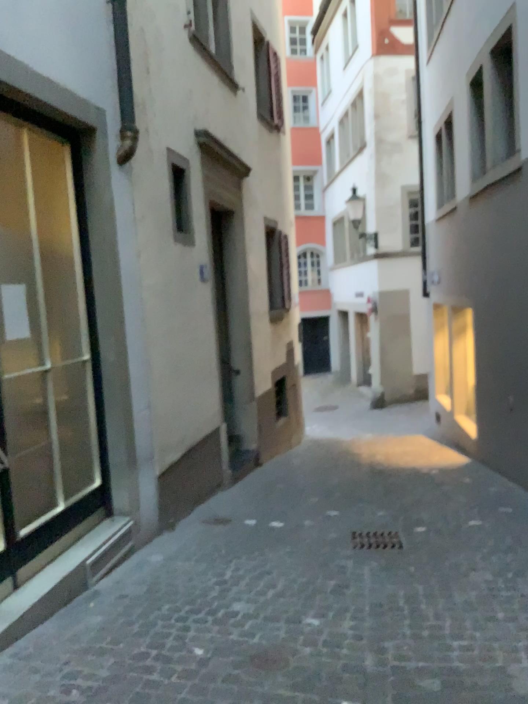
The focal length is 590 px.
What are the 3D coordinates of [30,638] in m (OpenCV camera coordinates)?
(-1.09, 1.38, 2.78)

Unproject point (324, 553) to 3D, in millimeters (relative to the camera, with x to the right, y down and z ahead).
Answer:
(414, 1399, 3971)

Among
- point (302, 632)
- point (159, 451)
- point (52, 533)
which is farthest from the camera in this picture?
point (159, 451)

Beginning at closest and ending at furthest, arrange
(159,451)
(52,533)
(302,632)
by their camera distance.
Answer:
1. (302,632)
2. (52,533)
3. (159,451)

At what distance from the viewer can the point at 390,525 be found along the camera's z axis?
14.9ft

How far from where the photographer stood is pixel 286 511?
4.91m

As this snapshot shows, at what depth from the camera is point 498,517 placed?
4586 millimetres

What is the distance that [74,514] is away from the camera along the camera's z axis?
11.8 ft

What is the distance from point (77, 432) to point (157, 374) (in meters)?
0.86

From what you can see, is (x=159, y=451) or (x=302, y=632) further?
(x=159, y=451)

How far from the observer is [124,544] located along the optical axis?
3.86m

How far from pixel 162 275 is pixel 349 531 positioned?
2413 mm

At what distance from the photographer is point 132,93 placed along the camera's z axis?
4.30 metres

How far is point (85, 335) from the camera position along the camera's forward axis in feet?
13.2

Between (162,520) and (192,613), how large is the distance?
1.44 metres

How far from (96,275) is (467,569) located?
299 centimetres

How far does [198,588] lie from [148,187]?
2.84 m

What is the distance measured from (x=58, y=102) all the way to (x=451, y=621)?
3396 millimetres

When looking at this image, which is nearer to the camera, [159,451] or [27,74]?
[27,74]

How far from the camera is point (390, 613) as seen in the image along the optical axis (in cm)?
305

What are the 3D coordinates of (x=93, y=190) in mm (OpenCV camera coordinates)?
(-1102, -1006, 3852)

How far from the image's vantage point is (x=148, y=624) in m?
2.94
